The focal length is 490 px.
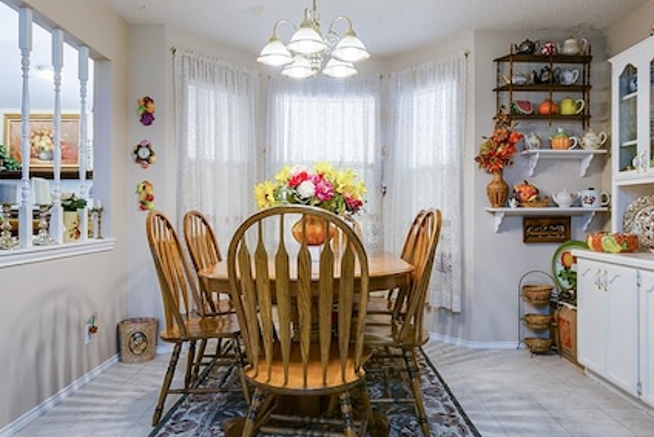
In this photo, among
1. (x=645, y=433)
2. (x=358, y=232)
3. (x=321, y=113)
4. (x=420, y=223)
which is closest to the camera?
(x=645, y=433)

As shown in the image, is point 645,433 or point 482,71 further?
point 482,71

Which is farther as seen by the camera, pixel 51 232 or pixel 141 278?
pixel 141 278

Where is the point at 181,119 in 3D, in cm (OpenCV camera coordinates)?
(-111, -76, 379)

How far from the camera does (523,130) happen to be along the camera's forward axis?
3720 mm

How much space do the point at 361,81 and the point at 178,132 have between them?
1.63 metres

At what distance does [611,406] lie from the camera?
254 centimetres

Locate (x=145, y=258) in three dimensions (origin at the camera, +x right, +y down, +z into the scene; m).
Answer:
(-1.35, 0.30, 3.72)

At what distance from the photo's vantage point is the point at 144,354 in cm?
351

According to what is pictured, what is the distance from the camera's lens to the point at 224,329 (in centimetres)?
240

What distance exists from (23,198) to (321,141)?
2.36m

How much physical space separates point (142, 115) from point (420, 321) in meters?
2.60

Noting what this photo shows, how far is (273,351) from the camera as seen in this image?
1992 mm

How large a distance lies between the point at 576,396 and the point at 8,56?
17.7ft

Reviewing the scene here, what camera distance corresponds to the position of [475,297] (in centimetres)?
377

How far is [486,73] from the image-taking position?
146 inches

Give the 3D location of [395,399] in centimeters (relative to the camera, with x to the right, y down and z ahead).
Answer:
(37, 95, 257)

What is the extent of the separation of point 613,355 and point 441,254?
1.52 metres

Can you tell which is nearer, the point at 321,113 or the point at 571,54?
the point at 571,54

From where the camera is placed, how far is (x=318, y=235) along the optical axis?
9.11ft

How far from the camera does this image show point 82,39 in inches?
121

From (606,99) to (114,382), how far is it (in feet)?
13.2

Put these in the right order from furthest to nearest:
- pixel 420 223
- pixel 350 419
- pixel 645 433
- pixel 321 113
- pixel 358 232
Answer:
1. pixel 321 113
2. pixel 358 232
3. pixel 420 223
4. pixel 645 433
5. pixel 350 419
